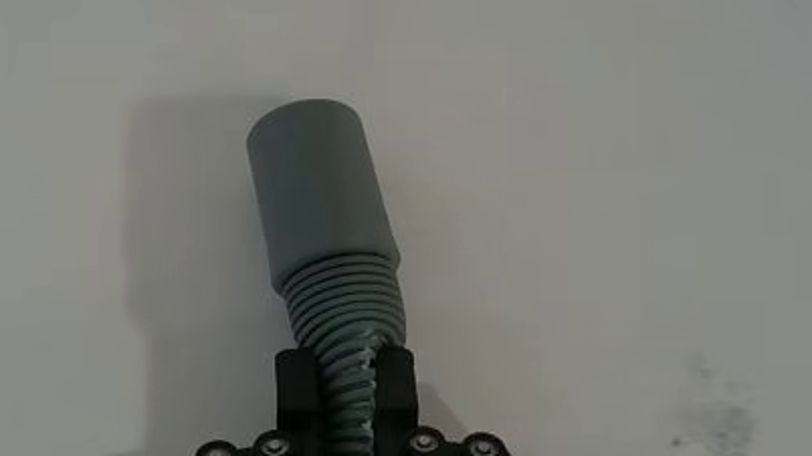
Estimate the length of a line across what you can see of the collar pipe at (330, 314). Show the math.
Physical size ≈ 2.5 cm
Edges: (291, 323), (401, 299)
Apparent size = √((401 - 291)² + (323 - 299)²) = 113 px
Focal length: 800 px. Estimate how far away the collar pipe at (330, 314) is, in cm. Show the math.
Depth = focal length × physical size / apparent size = 800 × 2.5 / 113 = 17.7 cm
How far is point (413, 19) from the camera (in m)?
0.226
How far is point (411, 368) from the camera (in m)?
0.166
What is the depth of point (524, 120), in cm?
21.6
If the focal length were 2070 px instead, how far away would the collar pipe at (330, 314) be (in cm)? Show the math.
Depth = focal length × physical size / apparent size = 2070 × 2.5 / 113 = 45.8 cm
